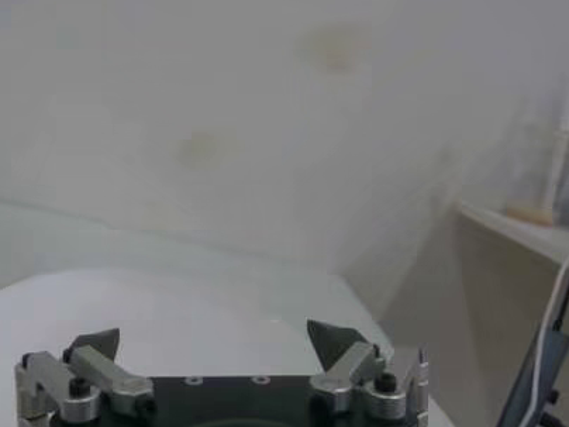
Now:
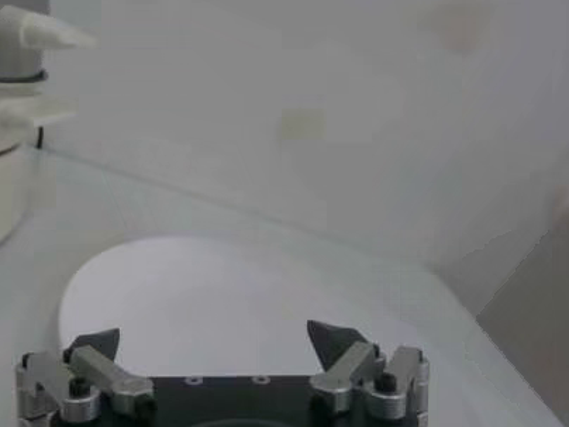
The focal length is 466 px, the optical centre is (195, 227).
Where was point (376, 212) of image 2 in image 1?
[281, 225]
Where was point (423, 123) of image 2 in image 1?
[313, 140]
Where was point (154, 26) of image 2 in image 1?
[51, 61]
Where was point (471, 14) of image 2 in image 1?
[343, 40]
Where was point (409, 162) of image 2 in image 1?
[305, 177]
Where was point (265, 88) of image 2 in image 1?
[164, 115]
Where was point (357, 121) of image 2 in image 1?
[253, 142]
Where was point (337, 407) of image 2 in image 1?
on the gripper
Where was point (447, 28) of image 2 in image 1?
[324, 53]
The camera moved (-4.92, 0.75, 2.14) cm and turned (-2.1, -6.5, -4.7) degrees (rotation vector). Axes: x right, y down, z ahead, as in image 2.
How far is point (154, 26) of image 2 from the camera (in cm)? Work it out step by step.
Match in image 1: (51, 61)
Lens distortion: small
Corrected for the turn = (51, 61) rotated by (2.1, 6.5, 4.7) degrees = (120, 37)
Parallax in x = 120 - 154 = -34 px
Pixels from centre = 120 - 195 = -75 px
Depth = (focal length × move right - pixels from centre × move ahead) / parallax = (466 × (-4.92) - (-75) × 2.14) / (-34) = (-2292.72 - (-160.5)) / (-34) = -2132.22 / (-34) = 62.7 cm
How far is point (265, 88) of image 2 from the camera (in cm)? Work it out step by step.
Match in image 1: (164, 115)
Lens distortion: small
Corrected for the turn = (164, 115) rotated by (2.1, 6.5, 4.7) degrees = (227, 97)
Parallax in x = 227 - 265 = -38 px
Pixels from centre = 227 - 195 = 32 px
Depth = (focal length × move right - pixels from centre × move ahead) / parallax = (466 × (-4.92) - 32 × 2.14) / (-38) = (-2292.72 - 68.48) / (-38) = -2361.2 / (-38) = 62.1 cm
